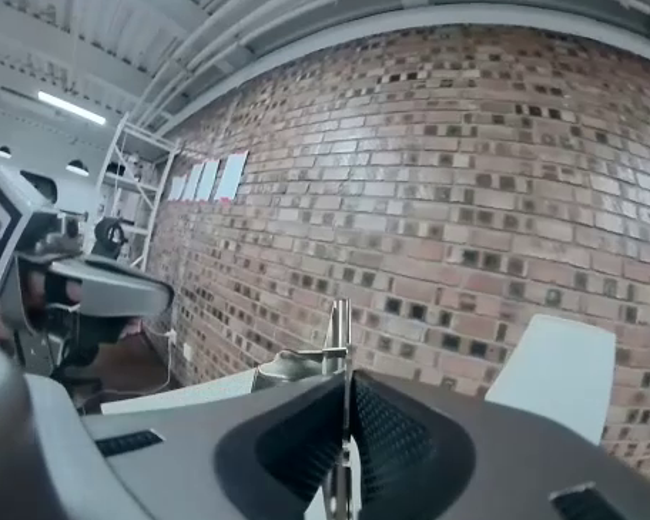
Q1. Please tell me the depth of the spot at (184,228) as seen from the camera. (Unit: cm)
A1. The spot at (184,228) sits about 139.5 cm away.

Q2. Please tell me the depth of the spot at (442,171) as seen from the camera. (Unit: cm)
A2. The spot at (442,171) sits about 55.5 cm away.

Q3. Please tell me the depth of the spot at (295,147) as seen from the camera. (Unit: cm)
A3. The spot at (295,147) sits about 89.4 cm away.

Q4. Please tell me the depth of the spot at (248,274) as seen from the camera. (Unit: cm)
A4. The spot at (248,274) sits about 94.2 cm away.

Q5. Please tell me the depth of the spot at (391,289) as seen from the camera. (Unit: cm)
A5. The spot at (391,289) sits about 60.1 cm away.

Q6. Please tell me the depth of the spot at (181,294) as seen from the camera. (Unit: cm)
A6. The spot at (181,294) sits about 130.5 cm away.

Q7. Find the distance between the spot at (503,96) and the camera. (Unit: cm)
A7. I'd estimate 45.1 cm.

